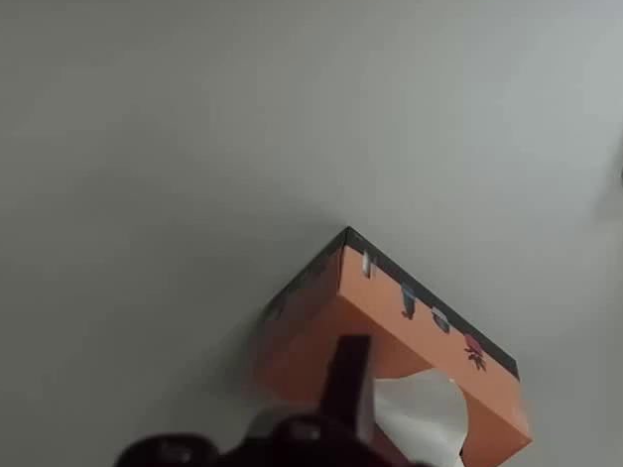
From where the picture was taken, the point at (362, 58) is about 604 mm away.
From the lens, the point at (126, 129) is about 653 mm away.
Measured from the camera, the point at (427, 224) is 670 mm away.
